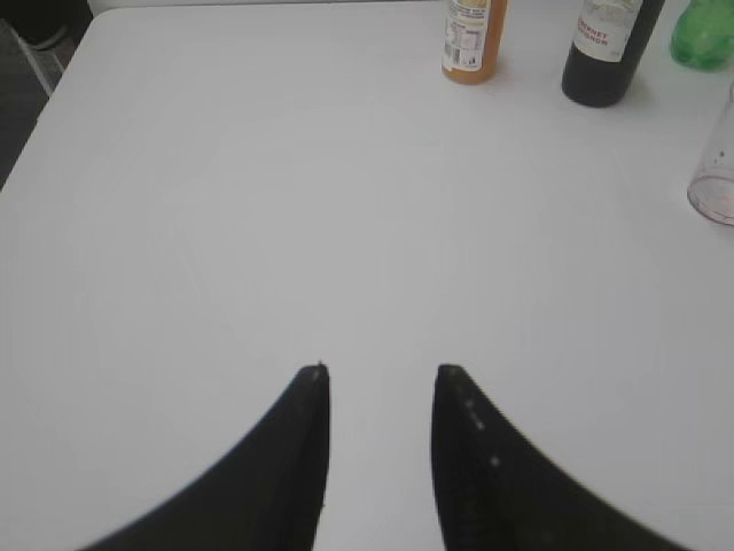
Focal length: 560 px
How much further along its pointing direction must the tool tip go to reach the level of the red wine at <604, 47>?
About 39.5 centimeters, forward only.
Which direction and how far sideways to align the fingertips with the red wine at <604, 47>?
My estimate is 18.7 centimeters right.
